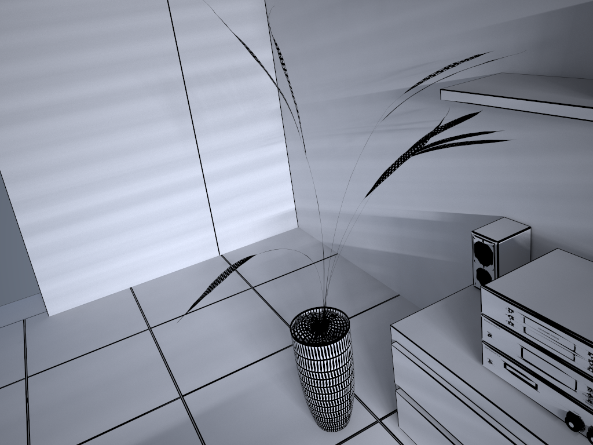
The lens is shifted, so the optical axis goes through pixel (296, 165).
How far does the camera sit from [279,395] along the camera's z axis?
2.13 metres

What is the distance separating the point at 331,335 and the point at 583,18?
1.28 m

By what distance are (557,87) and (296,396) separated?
1547 millimetres

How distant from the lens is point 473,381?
57.7 inches

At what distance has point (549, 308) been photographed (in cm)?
129

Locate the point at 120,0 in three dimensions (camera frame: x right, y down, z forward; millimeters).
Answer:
(-964, -903, 2789)

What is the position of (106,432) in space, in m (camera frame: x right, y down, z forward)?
(-0.77, 1.08, 2.07)

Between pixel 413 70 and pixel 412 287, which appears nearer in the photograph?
pixel 413 70

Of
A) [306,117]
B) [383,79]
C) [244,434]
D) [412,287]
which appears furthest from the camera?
[306,117]

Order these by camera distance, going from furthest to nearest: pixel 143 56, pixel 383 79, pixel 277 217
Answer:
pixel 277 217 → pixel 143 56 → pixel 383 79

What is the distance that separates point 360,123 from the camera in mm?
2602

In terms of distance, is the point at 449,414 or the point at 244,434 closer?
the point at 449,414

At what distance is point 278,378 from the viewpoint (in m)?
2.23

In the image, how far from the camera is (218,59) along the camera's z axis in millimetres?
3120

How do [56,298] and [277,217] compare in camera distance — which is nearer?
[56,298]

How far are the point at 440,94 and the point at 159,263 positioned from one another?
224 cm

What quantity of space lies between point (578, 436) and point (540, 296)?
1.10 ft

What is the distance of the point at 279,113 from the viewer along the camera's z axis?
3.40 metres

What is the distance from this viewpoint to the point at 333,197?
3.07 metres

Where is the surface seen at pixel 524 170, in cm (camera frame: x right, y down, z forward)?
(79, 2, 177)

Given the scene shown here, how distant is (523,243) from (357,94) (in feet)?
3.63

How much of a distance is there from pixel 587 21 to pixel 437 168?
870mm

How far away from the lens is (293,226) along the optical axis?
12.0ft
